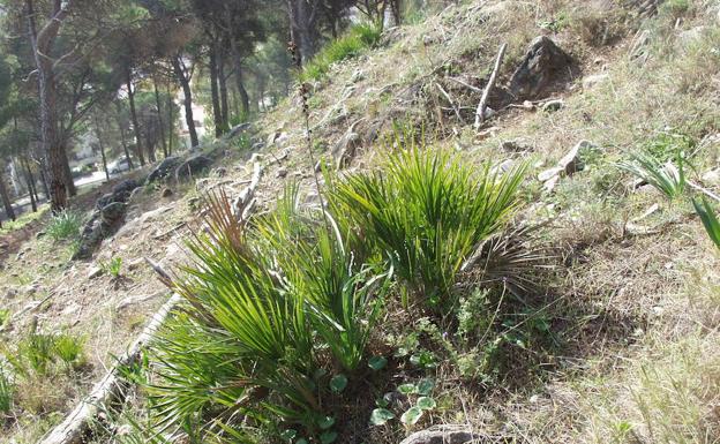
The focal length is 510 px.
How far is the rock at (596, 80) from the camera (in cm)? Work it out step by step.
Edges: (582, 86), (608, 73)
True size ≈ 26.4 cm
Apparent size = √((608 - 582)² + (86 - 73)²) = 29 px
Depth = focal length × true size / apparent size = 510 × 26.4 / 29 = 464.3 cm
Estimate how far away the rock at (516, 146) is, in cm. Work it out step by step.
Edges: (500, 147), (531, 146)
True size ≈ 24.2 cm
Apparent size = √((531 - 500)² + (147 - 146)²) = 31 px
Depth = focal length × true size / apparent size = 510 × 24.2 / 31 = 398.1 cm
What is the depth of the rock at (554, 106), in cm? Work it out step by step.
Edges: (541, 108), (563, 103)
True size ≈ 20.5 cm
Apparent size = √((563 - 541)² + (108 - 103)²) = 23 px
Depth = focal length × true size / apparent size = 510 × 20.5 / 23 = 454.6 cm
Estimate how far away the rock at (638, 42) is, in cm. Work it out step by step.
Edges: (647, 29), (634, 59)
True size ≈ 30.4 cm
Apparent size = √((647 - 634)² + (59 - 29)²) = 33 px
Depth = focal length × true size / apparent size = 510 × 30.4 / 33 = 469.8 cm
